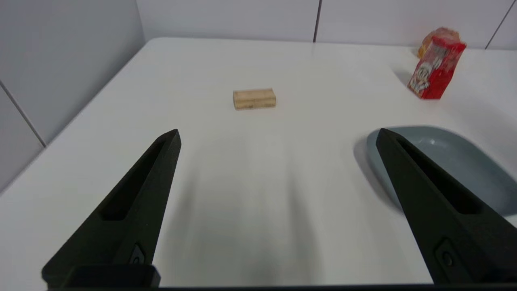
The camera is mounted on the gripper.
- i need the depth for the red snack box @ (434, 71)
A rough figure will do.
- Around 39 centimeters
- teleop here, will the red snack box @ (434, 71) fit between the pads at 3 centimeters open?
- No
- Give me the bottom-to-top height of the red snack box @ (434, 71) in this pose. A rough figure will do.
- Around 9 centimeters
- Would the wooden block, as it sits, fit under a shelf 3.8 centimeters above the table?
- Yes
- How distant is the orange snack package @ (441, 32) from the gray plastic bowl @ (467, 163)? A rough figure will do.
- Around 32 centimeters
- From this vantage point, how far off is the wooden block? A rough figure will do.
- Around 38 centimeters
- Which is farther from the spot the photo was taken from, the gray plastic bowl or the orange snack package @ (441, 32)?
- The orange snack package
